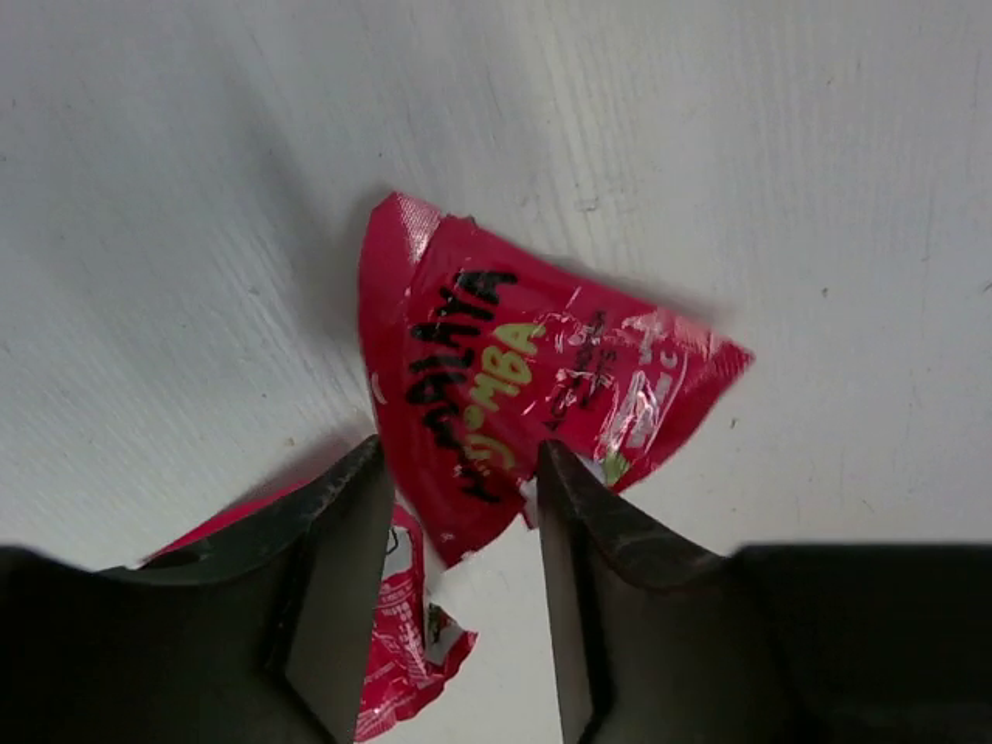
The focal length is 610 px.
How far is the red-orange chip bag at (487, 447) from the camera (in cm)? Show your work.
Physical span ≈ 7.8 cm
Opposite edges: (439, 552), (568, 273)
Span in pixels = √((568 - 439)² + (552 - 273)²) = 307 px
Distance from the camera = focal length × physical span / span in pixels = 610 × 7.8 / 307 = 15.5 cm
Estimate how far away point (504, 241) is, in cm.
14.8
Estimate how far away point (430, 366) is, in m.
0.149
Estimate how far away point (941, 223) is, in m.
0.163
